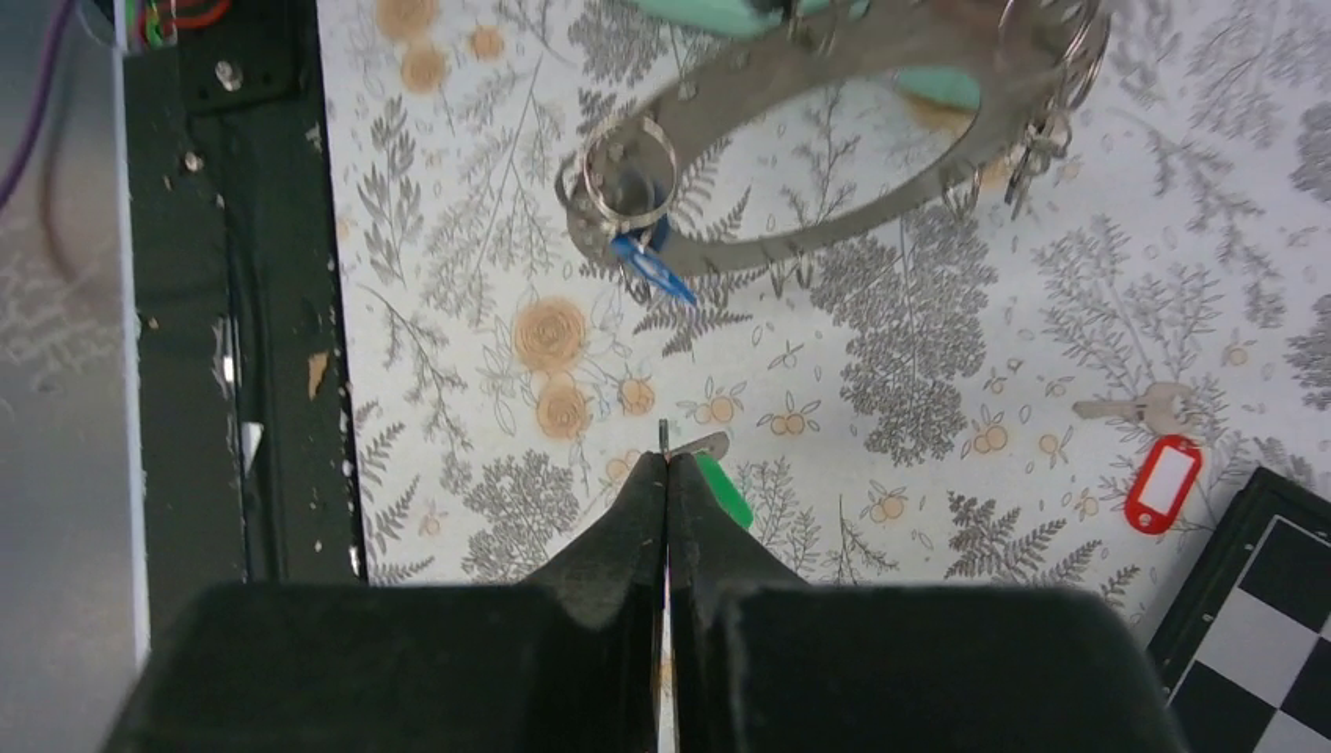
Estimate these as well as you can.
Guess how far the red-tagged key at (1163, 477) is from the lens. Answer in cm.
It's about 31.3 centimeters away.
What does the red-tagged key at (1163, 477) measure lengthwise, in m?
About 0.049 meters.
